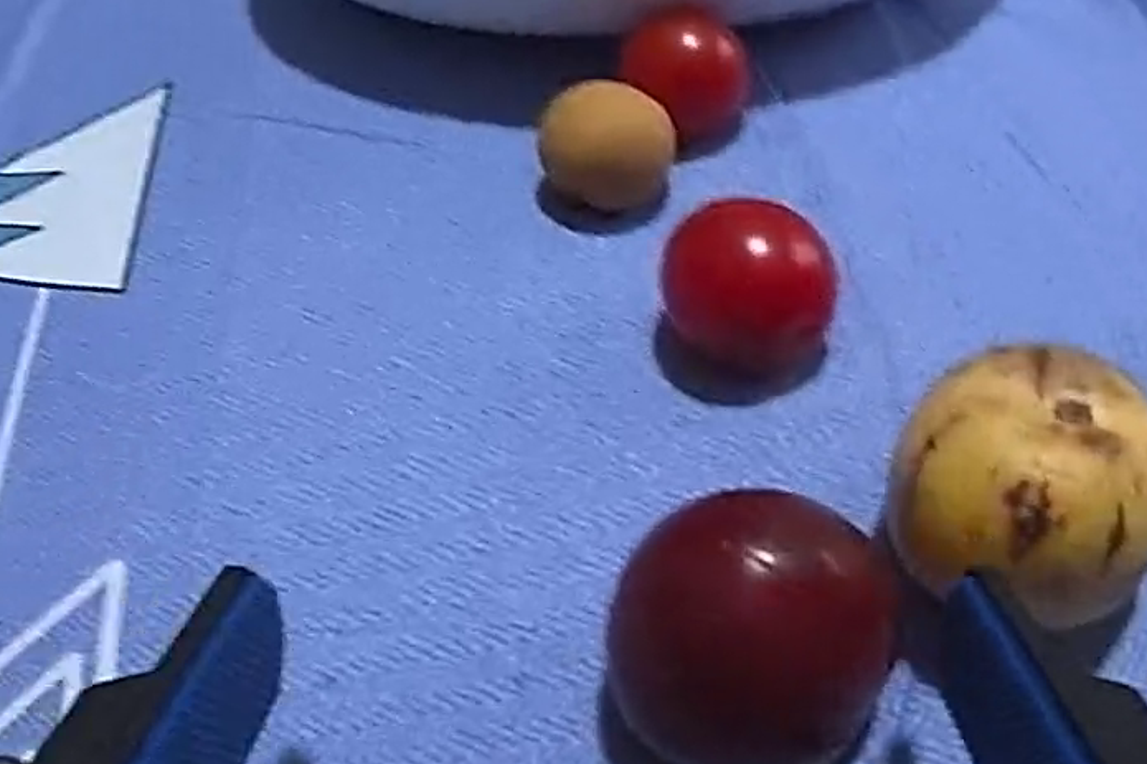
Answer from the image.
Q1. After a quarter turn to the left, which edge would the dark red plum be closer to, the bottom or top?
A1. Top.

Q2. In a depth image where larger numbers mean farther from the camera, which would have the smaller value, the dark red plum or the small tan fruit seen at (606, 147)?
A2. The dark red plum.

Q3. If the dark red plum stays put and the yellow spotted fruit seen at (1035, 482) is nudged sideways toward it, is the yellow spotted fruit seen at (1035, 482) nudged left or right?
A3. Left.

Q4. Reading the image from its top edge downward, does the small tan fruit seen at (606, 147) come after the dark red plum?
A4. No.

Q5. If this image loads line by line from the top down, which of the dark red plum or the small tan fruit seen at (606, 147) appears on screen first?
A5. The small tan fruit.

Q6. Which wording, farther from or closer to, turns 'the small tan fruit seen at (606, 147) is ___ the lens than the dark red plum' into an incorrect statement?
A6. Closer to.

